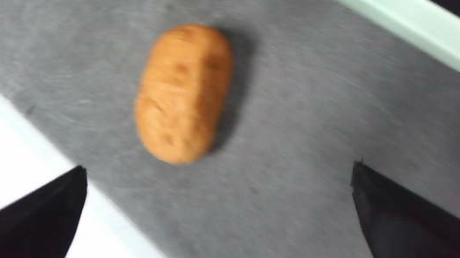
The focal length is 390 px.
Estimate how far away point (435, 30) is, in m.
0.203
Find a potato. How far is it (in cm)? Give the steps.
Pixel: (186, 80)
Edges: (163, 160), (201, 26)
Span in pixels = sqrt((201 - 163)^2 + (160 - 26)^2) = 139 px
True span ≈ 8.9 cm
Depth = focal length * true span / span in pixels = 390 * 8.9 / 139 = 25.0 cm
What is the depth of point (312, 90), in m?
0.266
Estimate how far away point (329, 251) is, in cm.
24.8
